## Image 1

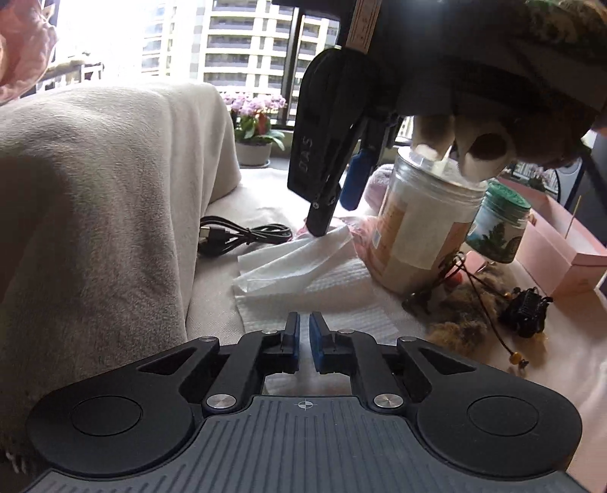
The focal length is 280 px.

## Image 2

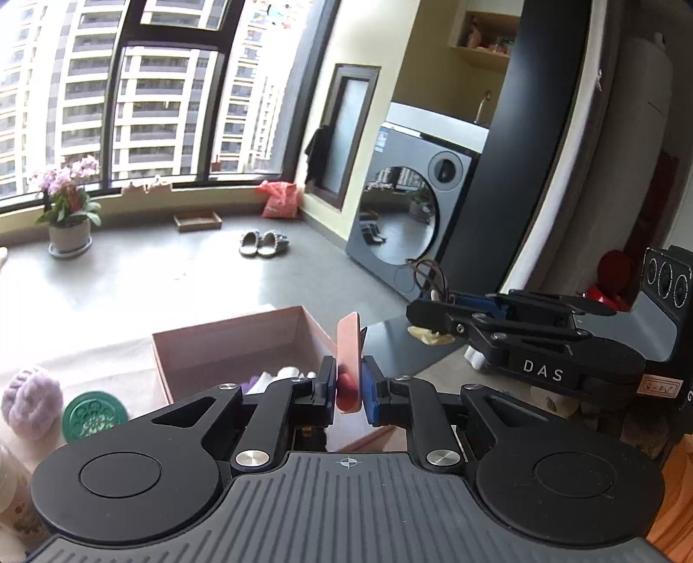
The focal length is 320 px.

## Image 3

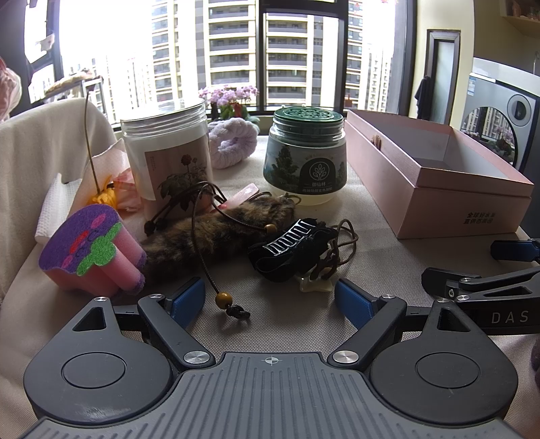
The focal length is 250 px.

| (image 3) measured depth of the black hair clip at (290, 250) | 15.2 centimetres |
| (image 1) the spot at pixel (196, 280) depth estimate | 18.7 centimetres |
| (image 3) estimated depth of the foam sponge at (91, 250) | 12.2 centimetres |
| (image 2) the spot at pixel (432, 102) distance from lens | 168.3 centimetres |
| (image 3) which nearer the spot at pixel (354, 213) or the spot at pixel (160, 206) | the spot at pixel (160, 206) |
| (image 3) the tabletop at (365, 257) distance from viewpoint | 18.2 centimetres |
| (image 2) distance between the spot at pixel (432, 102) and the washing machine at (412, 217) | 81.0 centimetres |
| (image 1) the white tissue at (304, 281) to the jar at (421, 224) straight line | 8.6 centimetres |
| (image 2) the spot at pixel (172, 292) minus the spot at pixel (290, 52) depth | -54.6 centimetres |
